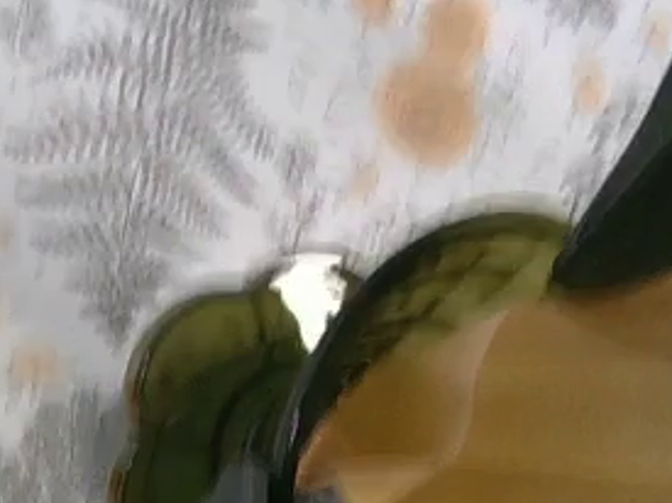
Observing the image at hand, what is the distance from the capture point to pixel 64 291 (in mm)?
362

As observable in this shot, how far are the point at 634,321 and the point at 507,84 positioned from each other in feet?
0.87

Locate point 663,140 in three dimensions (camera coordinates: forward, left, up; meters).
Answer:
(0.137, -0.045, 0.015)

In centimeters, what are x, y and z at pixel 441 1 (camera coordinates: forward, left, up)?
(42.8, -4.5, 10.7)

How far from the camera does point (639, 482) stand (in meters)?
0.18

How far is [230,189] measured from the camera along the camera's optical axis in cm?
38.7

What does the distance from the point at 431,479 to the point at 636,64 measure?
1.063 ft

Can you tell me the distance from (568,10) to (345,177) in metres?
0.13

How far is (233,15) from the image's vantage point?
0.40m

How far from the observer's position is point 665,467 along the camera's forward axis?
0.18 m

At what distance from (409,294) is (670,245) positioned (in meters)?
0.04

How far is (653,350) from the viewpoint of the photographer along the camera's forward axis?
0.590 ft

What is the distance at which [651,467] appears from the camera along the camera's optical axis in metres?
0.18

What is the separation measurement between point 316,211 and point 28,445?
14.7cm

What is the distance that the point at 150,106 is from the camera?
385 millimetres

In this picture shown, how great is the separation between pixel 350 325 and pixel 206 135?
245mm

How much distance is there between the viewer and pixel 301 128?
1.313ft

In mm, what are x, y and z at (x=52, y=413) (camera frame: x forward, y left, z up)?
(352, 107, -62)
